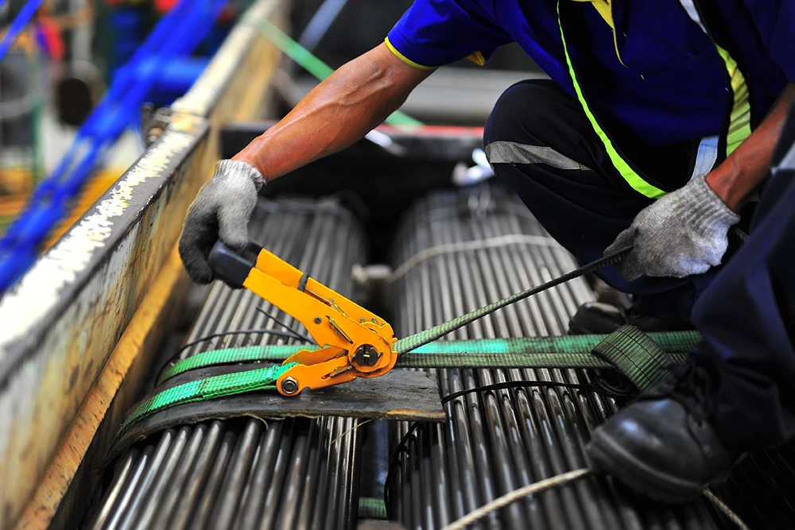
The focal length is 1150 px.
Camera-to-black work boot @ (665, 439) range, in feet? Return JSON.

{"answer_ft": 4.5}

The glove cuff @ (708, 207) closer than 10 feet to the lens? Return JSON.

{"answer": true}

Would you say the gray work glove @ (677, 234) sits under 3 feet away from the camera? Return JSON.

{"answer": false}

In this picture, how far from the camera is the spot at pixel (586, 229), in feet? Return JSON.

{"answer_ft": 5.8}

